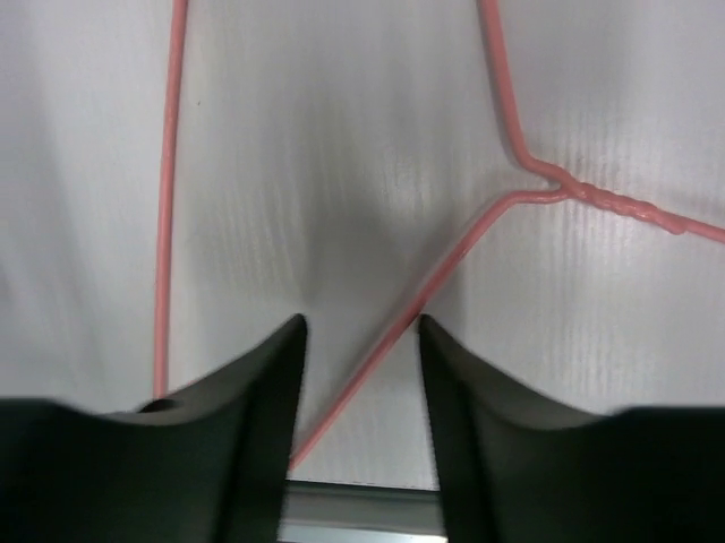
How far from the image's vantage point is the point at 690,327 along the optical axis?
0.434ft

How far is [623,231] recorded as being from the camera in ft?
0.43

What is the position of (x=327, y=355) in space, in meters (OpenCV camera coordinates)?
(-0.013, 0.031, 0.164)

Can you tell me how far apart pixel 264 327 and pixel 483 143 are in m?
0.10

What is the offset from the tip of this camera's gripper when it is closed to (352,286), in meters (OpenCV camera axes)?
(-0.003, -0.012, 0.006)

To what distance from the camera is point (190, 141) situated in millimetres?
155

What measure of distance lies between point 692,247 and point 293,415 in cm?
12.5

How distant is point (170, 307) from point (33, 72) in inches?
3.89

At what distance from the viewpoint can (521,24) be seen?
0.411 ft

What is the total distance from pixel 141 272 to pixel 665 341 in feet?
0.61

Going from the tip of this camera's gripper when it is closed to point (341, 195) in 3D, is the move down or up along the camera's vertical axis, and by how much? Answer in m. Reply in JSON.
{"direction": "up", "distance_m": 0.043}

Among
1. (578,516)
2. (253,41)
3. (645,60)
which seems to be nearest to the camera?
(578,516)

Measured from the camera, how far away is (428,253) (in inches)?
5.77

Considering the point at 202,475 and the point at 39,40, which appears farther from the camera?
the point at 39,40

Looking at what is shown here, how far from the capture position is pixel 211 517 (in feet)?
0.21

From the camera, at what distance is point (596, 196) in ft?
0.43

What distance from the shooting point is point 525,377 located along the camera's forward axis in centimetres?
14.8

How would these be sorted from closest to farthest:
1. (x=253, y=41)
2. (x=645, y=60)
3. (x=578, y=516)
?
(x=578, y=516)
(x=645, y=60)
(x=253, y=41)

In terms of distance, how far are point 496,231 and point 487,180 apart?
0.054 ft

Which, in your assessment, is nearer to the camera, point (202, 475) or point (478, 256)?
point (202, 475)

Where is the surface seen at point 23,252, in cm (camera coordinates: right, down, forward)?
(-14.3, -0.9, 18.3)

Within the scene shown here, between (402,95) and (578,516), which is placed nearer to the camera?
(578,516)

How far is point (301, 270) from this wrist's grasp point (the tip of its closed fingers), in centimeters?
2.9

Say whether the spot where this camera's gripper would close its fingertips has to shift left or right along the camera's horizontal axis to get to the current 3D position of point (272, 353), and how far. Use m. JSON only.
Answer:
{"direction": "left", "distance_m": 0.021}

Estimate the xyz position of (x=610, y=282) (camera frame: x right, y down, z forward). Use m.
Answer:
(0.077, 0.003, 0.135)

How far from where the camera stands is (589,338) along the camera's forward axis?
5.51 inches

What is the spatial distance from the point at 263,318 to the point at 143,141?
78mm
